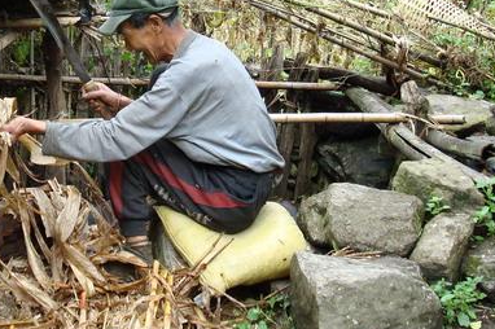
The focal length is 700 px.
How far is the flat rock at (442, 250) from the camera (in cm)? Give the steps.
Edge pixels: (452, 211), (429, 280)
True span ≈ 33.6 cm
Span in pixels = sqrt((452 - 429)^2 + (280 - 211)^2) = 73 px
Depth = focal length * true span / span in pixels = 700 * 33.6 / 73 = 322.2 cm
